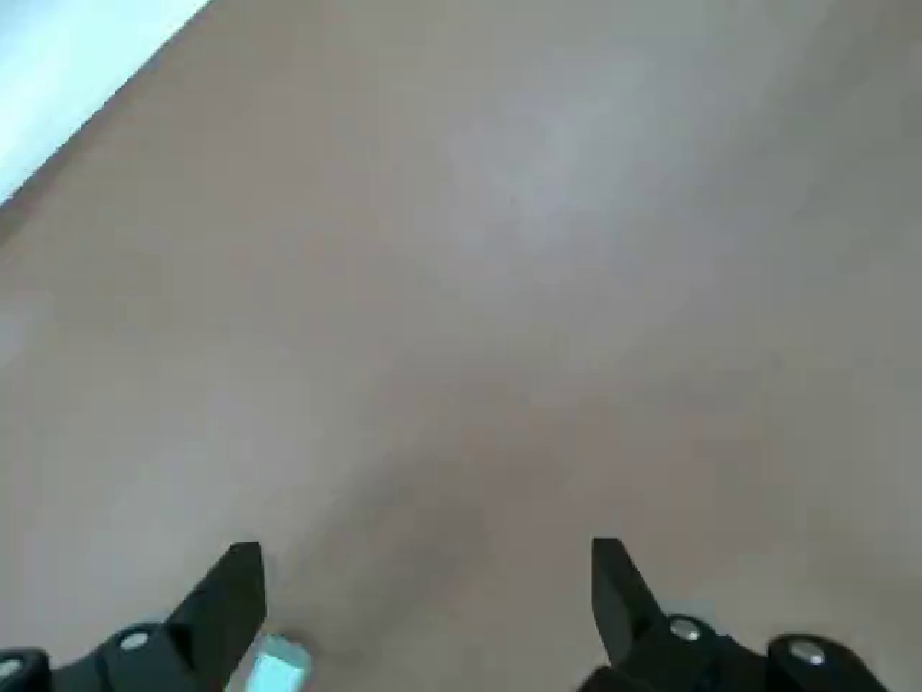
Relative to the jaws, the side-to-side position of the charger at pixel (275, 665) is 16.2cm to the left.
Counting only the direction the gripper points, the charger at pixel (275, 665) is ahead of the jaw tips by 31.7cm.
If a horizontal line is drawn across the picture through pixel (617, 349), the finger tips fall below it.
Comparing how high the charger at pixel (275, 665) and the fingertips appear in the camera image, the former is lower.
